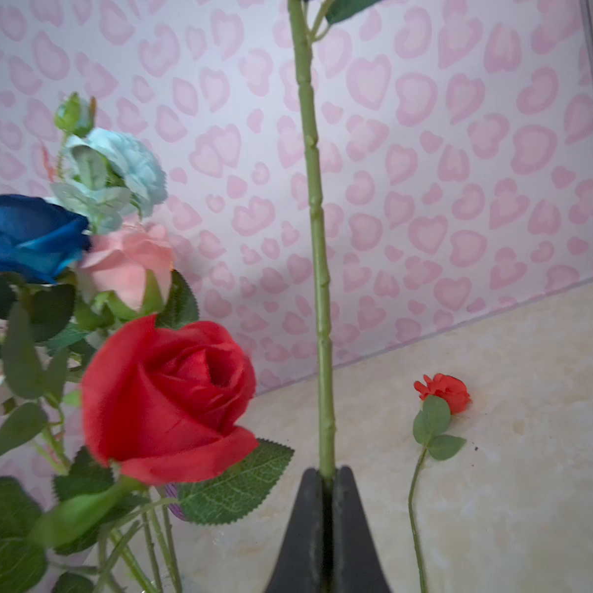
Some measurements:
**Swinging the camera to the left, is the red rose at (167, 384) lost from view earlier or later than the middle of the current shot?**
later

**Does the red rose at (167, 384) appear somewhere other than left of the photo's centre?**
no

